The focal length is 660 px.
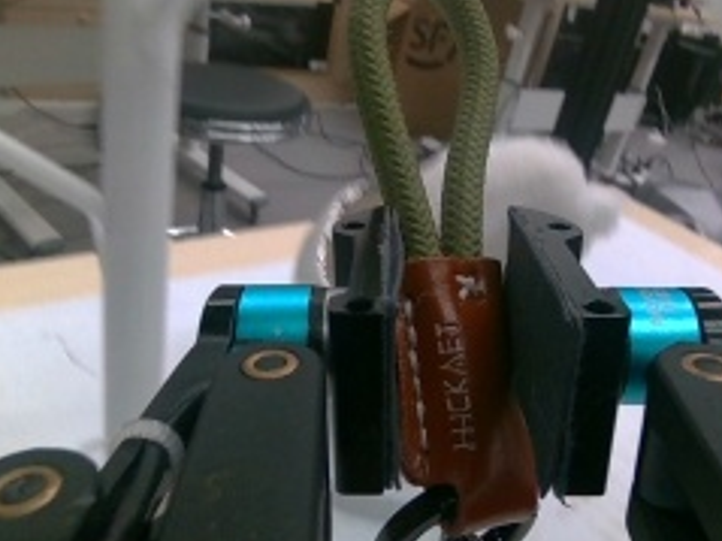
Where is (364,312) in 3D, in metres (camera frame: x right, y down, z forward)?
(0.000, 0.005, 0.084)

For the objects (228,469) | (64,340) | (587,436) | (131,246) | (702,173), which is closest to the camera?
(228,469)

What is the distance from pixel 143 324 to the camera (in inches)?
8.77

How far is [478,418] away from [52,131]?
7.605 feet

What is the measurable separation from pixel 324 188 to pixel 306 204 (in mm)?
137

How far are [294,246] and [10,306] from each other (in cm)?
19.0

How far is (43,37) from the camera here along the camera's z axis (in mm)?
1636

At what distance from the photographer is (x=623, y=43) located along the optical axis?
1315mm

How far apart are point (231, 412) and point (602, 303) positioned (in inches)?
1.79

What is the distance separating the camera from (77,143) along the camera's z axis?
2.08 m

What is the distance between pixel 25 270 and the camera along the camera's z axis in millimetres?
398

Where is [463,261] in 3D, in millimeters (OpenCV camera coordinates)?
(16, -1, 101)

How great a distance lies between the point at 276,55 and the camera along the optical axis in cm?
289.2

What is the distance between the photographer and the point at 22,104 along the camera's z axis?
2.27 metres

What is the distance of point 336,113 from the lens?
2.86 metres

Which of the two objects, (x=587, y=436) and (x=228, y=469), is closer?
(x=228, y=469)

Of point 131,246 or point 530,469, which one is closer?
point 530,469

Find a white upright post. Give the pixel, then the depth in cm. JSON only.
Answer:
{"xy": [143, 125], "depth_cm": 18.3}
